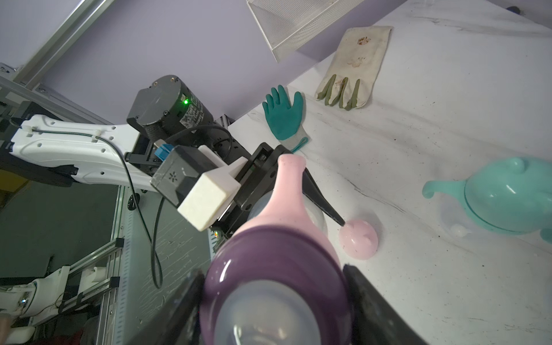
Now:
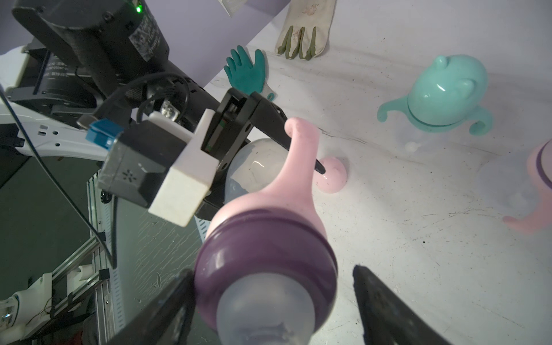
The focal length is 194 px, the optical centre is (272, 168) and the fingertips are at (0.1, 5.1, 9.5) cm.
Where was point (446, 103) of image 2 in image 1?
[519, 211]
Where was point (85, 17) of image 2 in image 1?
[155, 116]
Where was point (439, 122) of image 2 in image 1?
[505, 225]
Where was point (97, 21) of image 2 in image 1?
[160, 117]
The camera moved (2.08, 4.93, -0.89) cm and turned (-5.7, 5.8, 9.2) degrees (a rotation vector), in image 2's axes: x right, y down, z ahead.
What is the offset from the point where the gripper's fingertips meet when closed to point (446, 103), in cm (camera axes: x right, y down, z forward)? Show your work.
In image 1: (519, 211)
Lens distortion: small, but non-square pixels can throw off triangulation
Depth by eye ≈ 21.2 cm
Right of the camera ≈ 19.1 cm
Down from the camera ≈ -6.6 cm
Offset = (right, down, depth) - fingertips = (19.1, -6.6, 21.2) - (0.1, 5.1, 9.5) = (19.0, -11.7, 11.7) cm
Between the fingers? no
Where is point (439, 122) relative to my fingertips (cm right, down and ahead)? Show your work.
In image 1: (505, 225)
Lens distortion: small, but non-square pixels can throw off triangulation
Depth by eye ≈ 23.5 cm
Right of the camera ≈ 20.4 cm
Down from the camera ≈ -5.2 cm
Offset = (right, down, depth) - fingertips = (20.4, -5.2, 23.5) - (0.1, 5.1, 9.5) = (20.3, -10.3, 14.0) cm
Between the fingers? no
